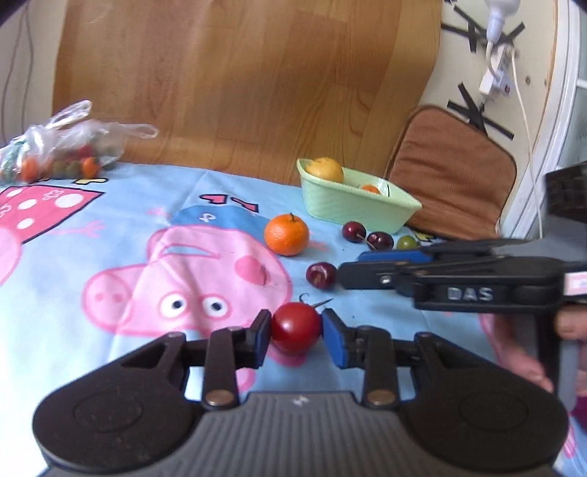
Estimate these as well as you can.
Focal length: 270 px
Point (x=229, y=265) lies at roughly 22.2 centimeters from the camera.
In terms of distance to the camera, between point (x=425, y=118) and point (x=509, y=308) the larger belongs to point (x=425, y=118).
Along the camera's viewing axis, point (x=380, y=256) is 20.3 centimeters out.
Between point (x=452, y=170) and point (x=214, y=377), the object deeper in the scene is point (x=452, y=170).
